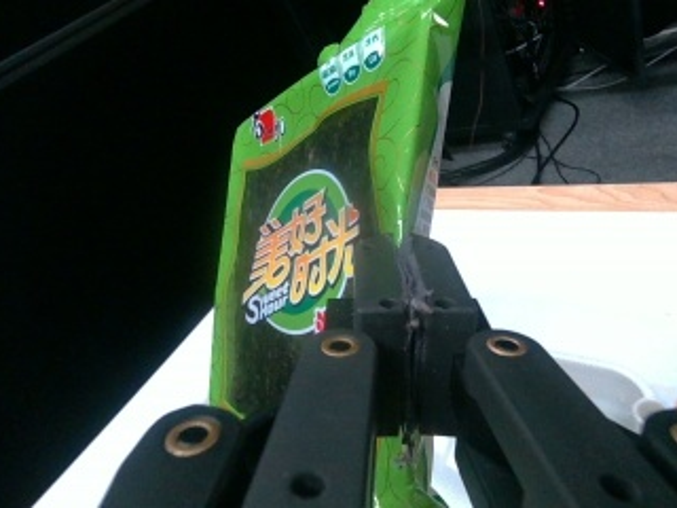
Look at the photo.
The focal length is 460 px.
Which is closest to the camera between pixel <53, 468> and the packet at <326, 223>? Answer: The packet at <326, 223>.
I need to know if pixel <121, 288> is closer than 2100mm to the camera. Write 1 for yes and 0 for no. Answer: 1
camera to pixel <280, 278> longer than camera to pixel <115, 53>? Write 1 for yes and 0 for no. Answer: 0
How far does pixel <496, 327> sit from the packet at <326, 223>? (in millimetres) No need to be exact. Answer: ~263mm
